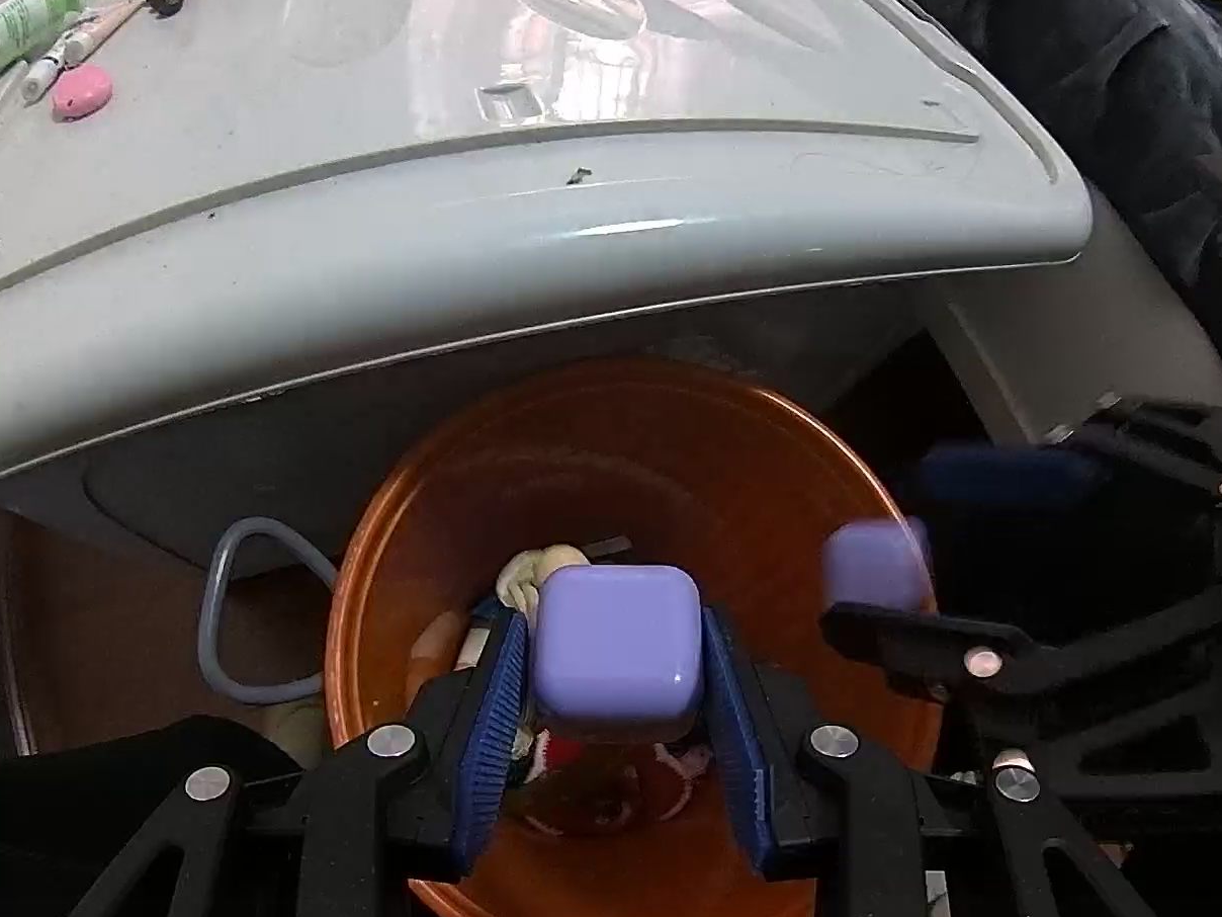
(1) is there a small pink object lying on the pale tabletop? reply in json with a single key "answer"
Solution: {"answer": "yes"}
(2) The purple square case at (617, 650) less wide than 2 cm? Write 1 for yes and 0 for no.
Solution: 0
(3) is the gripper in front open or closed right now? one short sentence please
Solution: it's closed around a purple block-like object.
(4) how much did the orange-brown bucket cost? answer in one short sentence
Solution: i can't tell what it cost from a photo.
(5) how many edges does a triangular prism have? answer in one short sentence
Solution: a triangular prism has nine edges.
